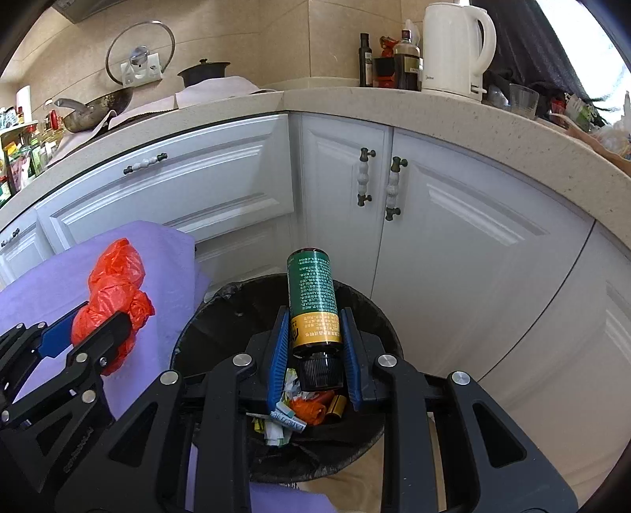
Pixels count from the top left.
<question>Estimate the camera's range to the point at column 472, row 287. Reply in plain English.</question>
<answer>Roughly 32.4 centimetres.</answer>
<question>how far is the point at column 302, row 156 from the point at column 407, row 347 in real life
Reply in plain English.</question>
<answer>They're about 58.5 centimetres apart.</answer>
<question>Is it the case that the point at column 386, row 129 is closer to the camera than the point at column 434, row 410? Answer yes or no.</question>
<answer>No.</answer>
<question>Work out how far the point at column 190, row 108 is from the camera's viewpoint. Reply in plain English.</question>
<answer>The camera is 46.5 centimetres from the point at column 190, row 108.</answer>
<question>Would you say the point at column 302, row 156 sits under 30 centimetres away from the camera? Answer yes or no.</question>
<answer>No.</answer>
